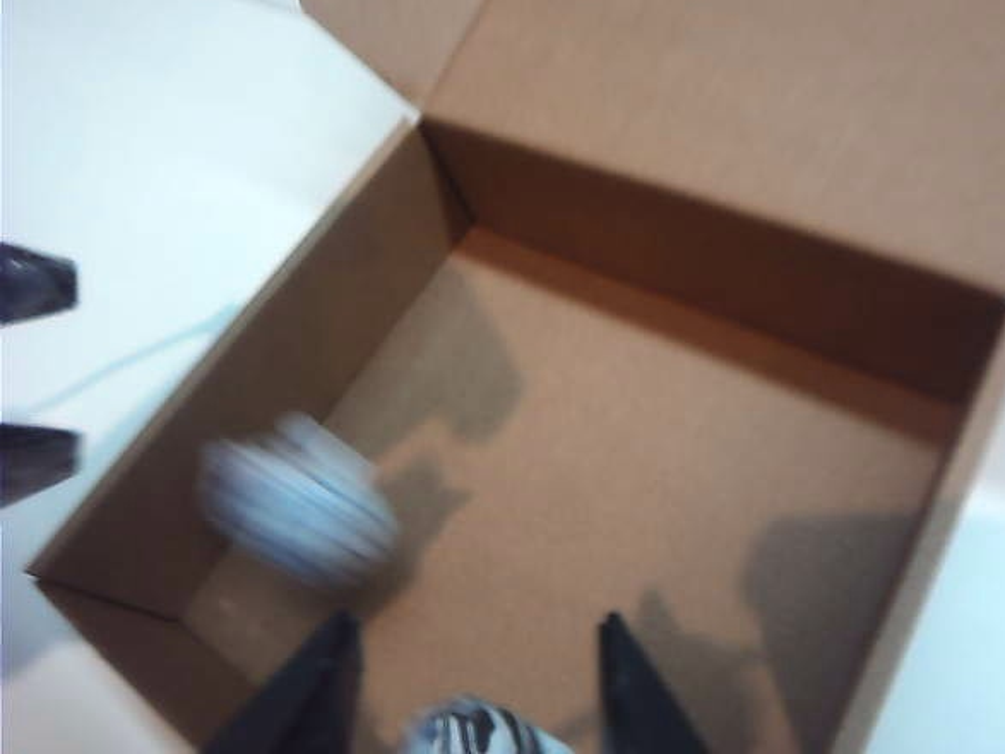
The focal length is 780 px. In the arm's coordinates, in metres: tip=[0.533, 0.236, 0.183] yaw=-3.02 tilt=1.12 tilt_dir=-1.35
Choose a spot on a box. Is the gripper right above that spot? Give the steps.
Box: pixel (660, 324)
Where the gripper would land: (642, 752)
Offset right in the picture ≈ 0.013 m
Offset up in the picture ≈ 0.135 m
Picture right, in the arm's axes = (cos(yaw), sin(yaw)) = (cos(-3.02), sin(-3.02)) = (-0.993, -0.121)
Picture up, in the arm's axes = (-sin(yaw), cos(yaw)) = (0.121, -0.993)
Move = offset right · picture right + offset up · picture up = 0.013 · (-0.993, -0.121) + 0.135 · (0.121, -0.993) = (0.003, -0.136) m
Target = tip + move = (0.533, 0.236) + (0.003, -0.136) = (0.536, 0.100) m
Length of the move = √(0.003² + (-0.136)²) = 0.136 m
Lined up (within 0.02 m)? 0.136 ≥ 0.02, so no
